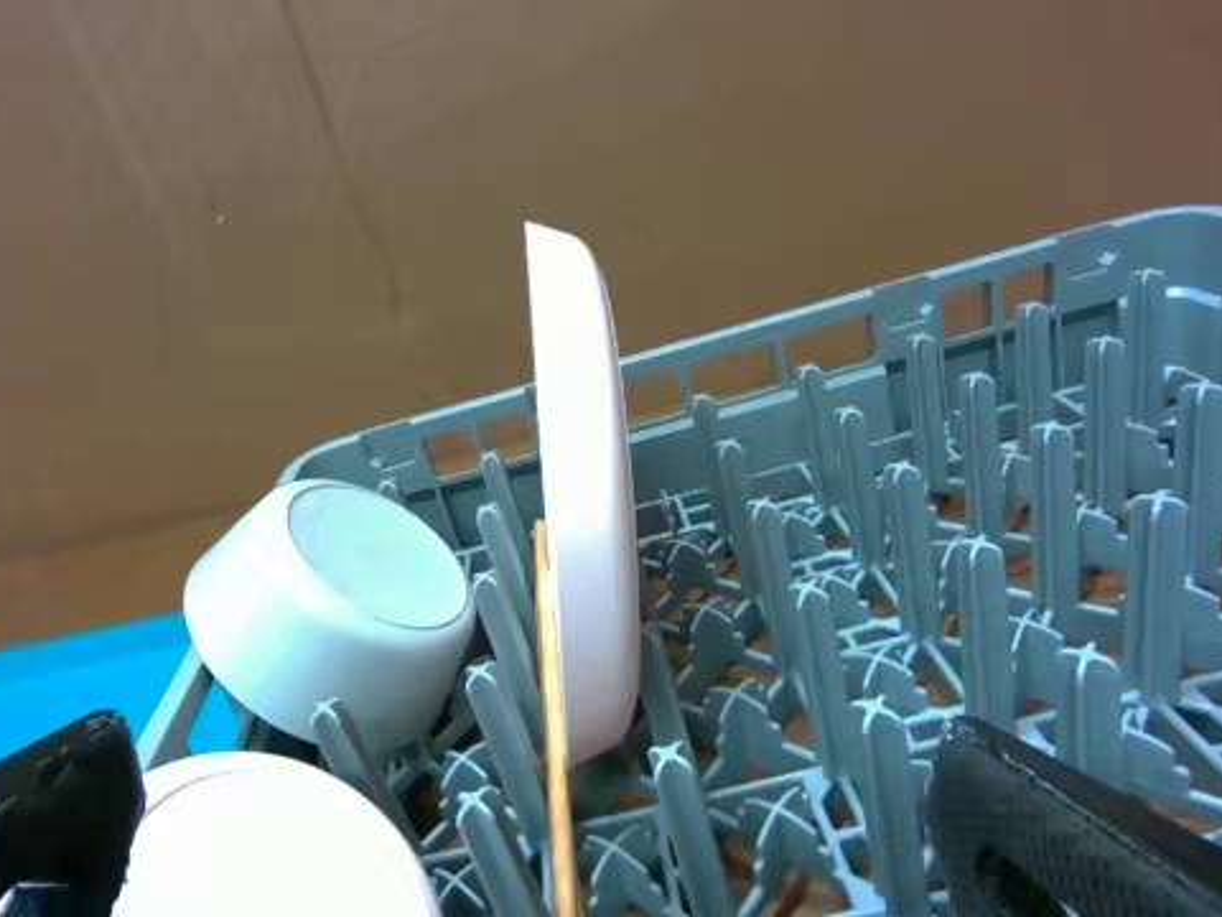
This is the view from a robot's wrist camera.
To grasp the bowl, the gripper must open about 10.8 cm.
Measured from the camera, the plate is 19.5 cm away.
The camera is separated from the bowl by 29.4 cm.
From the plate at (576, 485) to the bowl at (334, 612) it is 13.6 cm.
